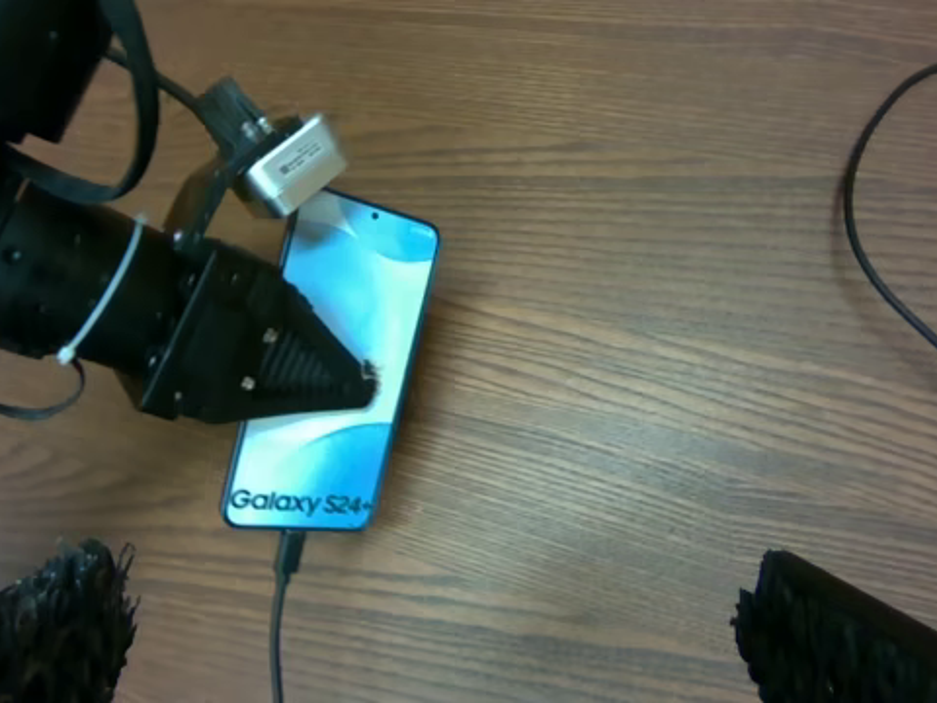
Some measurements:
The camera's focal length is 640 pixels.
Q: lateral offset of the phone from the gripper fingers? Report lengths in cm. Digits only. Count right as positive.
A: -4.3
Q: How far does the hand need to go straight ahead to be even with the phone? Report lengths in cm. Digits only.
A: 22.1
